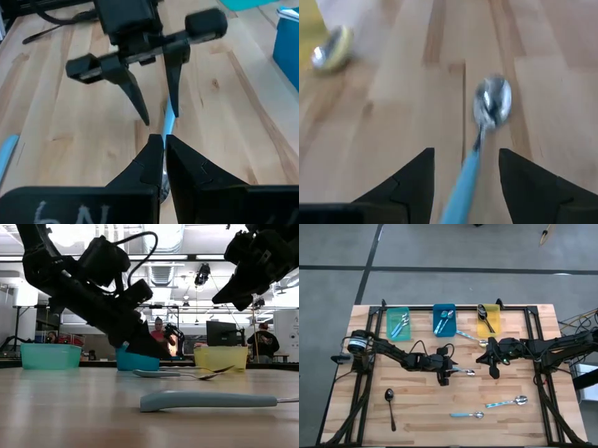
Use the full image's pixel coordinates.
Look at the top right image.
Does the blue spoon at (492, 102) appear deeper in the image than the light-blue handle at (465, 173)? (yes/no) Yes
camera to the point at (354, 47) distance pls
Measure in cm. No need to be exact. Spell it out. Twenty-five centimetres
Tell me how far into the scene the point at (375, 111) sits, measured from the camera. Measure in cm. No need to be exact. Spell it out. Nineteen centimetres
Determine whether the point at (457, 17) or the point at (422, 103) is closer to the camera. The point at (422, 103)
